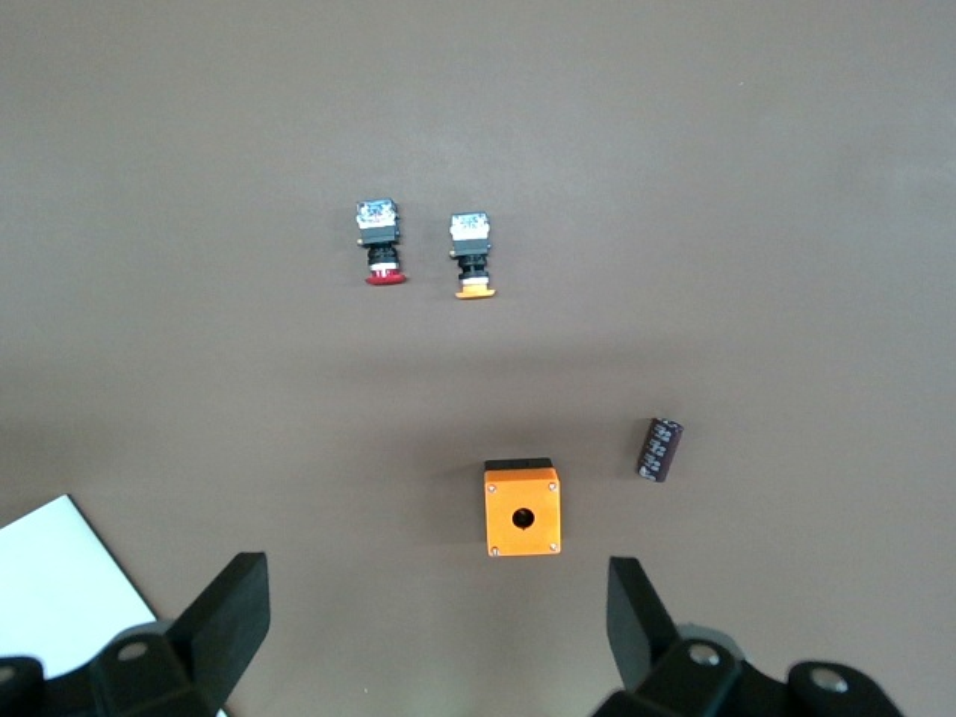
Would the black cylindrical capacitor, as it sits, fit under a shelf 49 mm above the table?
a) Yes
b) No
a
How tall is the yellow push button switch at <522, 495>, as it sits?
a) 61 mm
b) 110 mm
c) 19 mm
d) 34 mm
a
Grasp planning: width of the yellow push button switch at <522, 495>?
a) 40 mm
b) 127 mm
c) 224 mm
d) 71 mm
d
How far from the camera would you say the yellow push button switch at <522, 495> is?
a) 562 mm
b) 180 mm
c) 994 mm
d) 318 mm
a
